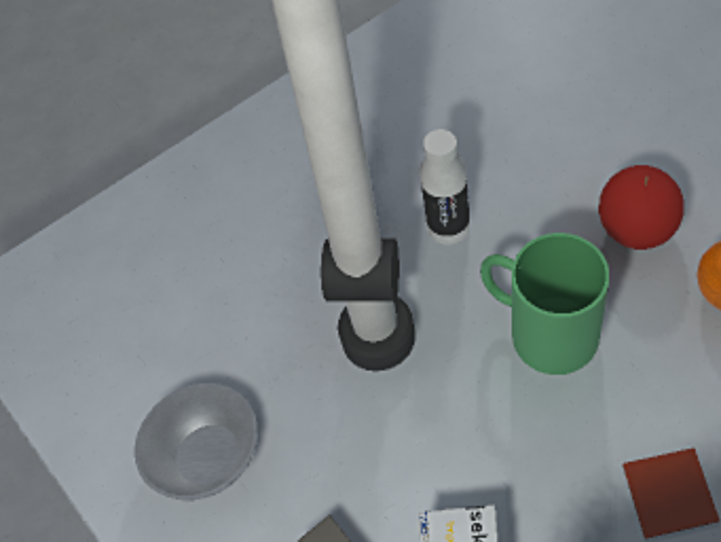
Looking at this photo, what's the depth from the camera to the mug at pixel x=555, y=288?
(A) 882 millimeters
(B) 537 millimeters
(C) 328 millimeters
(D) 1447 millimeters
A
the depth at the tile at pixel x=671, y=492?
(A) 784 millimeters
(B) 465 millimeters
A
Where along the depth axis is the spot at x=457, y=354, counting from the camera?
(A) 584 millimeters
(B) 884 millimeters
B
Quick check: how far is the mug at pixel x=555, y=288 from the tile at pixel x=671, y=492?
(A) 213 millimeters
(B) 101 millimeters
A
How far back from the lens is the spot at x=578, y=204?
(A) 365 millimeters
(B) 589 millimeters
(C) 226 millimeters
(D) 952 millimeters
D
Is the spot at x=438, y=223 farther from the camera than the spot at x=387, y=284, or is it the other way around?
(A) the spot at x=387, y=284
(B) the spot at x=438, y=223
B
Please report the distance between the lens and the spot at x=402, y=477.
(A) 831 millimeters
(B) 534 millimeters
A
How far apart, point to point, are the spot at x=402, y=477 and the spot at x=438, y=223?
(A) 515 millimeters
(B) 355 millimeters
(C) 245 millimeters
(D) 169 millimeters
C
